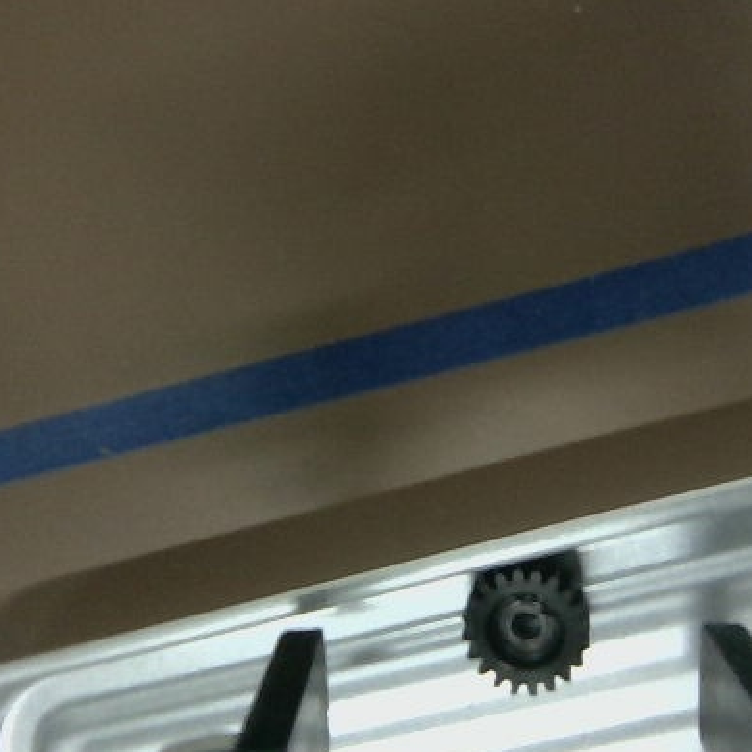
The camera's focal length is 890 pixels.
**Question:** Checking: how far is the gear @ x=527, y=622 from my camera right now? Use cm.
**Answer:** 15.2 cm

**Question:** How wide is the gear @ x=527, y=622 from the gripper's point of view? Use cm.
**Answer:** 2.0 cm

